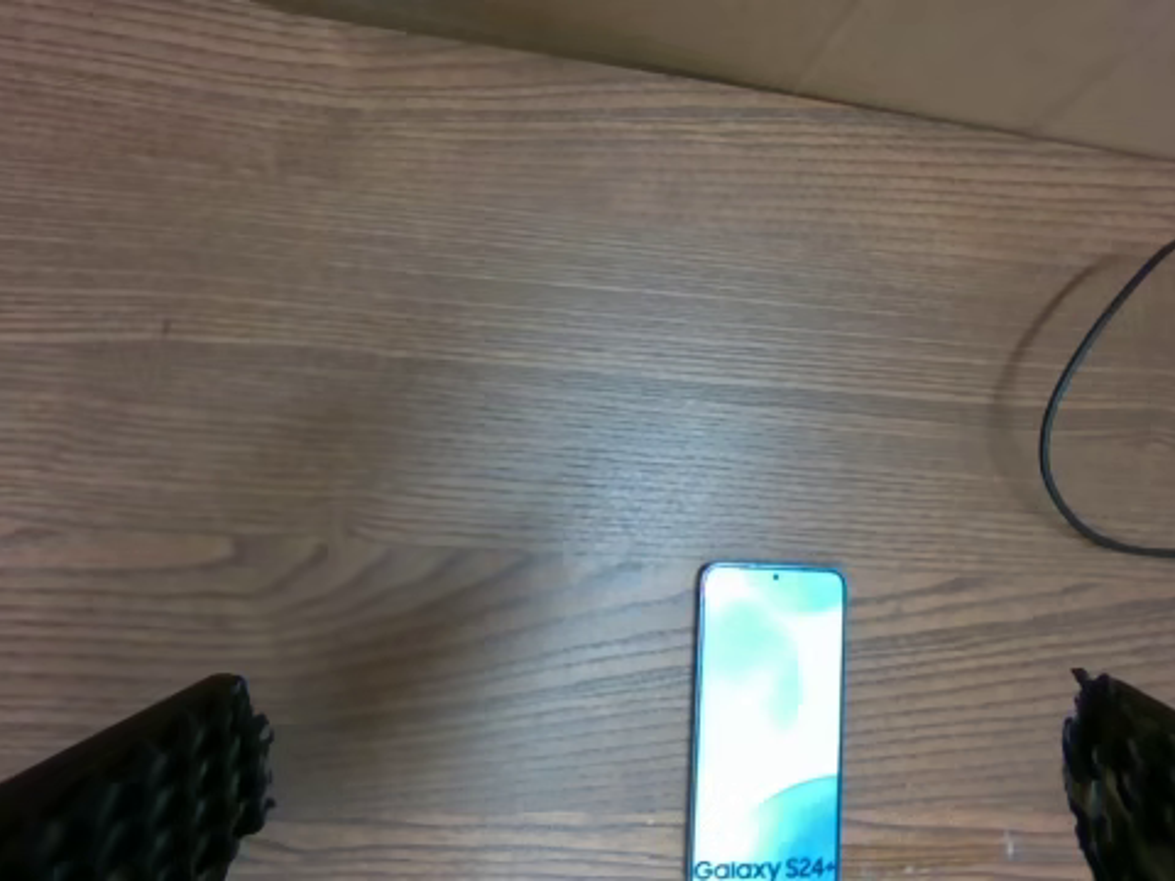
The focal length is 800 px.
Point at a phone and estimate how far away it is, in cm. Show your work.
Pixel: (769, 615)
Endpoints: (695, 719), (840, 724)
Size in pixels = √((840 − 695)² + (724 − 719)²) = 145 px
True size ≈ 7.3 cm
Distance from the camera = focal length × true size / size in pixels = 800 × 7.3 / 145 = 40.3 cm
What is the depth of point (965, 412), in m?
0.434
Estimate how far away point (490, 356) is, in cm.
38.6
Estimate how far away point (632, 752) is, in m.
0.380
